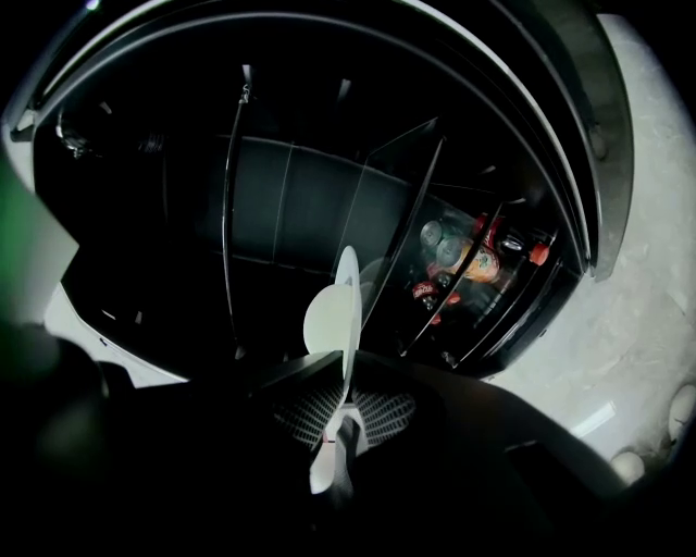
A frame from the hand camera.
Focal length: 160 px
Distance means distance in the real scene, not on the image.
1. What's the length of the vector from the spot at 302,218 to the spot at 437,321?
About 35.8 cm.
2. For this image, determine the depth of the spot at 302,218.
About 32.8 cm.
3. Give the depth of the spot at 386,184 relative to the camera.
31.1 cm or so.
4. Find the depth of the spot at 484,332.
I'd say 24.0 cm.
